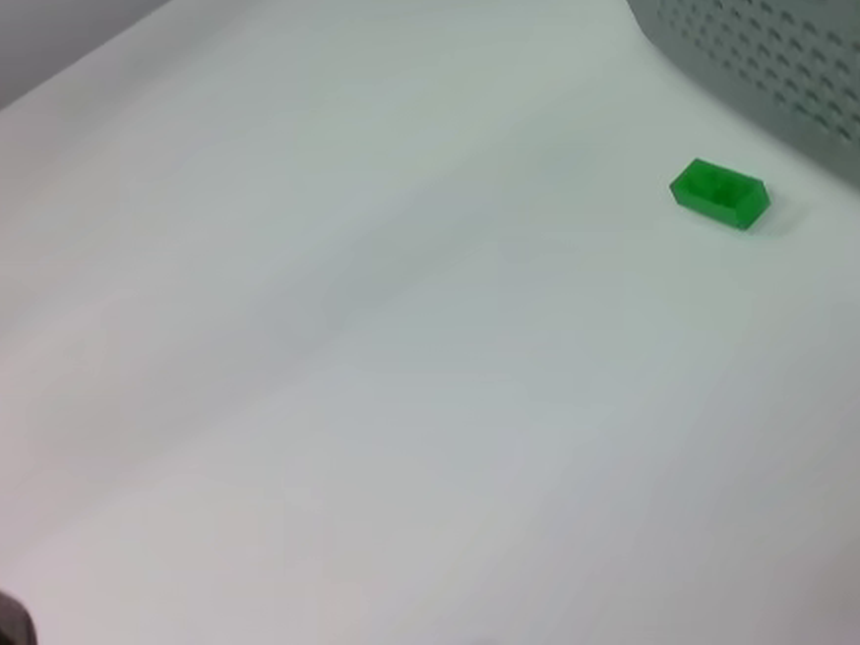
What is the length of the small green block at its widest or tallest, whichever is longer? Report lengths in mm. No need to be exact. Digits only.
34
Give me the width of the small green block, please. Report lengths in mm. No need to be exact. Digits only.
18
Find the depth of the small green block. Report lengths in mm. No need to be exact. Digits only.
401
